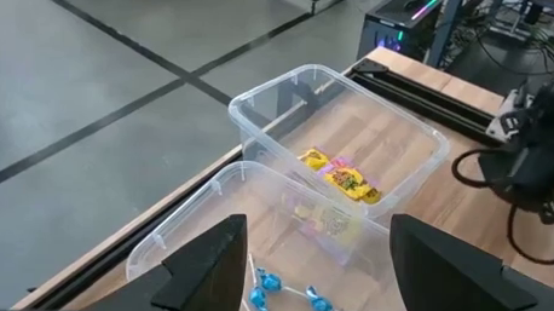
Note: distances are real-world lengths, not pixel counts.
Input: Say how far the spot at pixel (x=188, y=91) is from the spot at pixel (x=417, y=287).
Output: around 2.325 m
Input: Is the separation between the spot at pixel (x=166, y=33) and the camera under 4.7 m?
Output: yep
Input: what is distance of the spot at pixel (x=286, y=268) to the camera
Output: around 0.525 m
Input: Compute the depth of the spot at pixel (x=417, y=287) in camera coordinates.
Output: around 0.088 m
